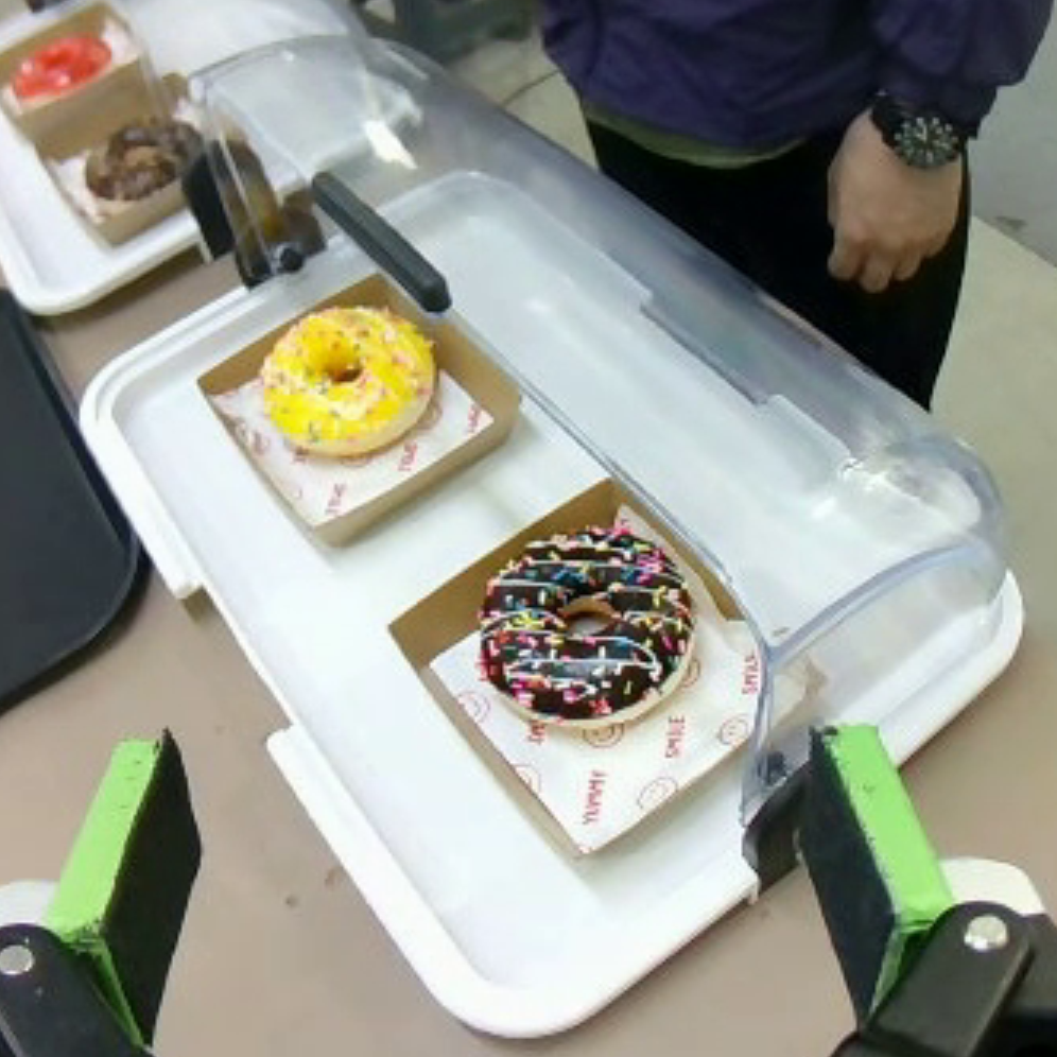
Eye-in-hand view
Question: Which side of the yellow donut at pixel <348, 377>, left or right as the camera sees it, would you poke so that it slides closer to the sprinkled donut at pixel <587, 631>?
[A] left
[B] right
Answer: A

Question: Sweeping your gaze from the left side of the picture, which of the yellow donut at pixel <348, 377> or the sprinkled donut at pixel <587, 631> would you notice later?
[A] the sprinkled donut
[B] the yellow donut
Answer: A

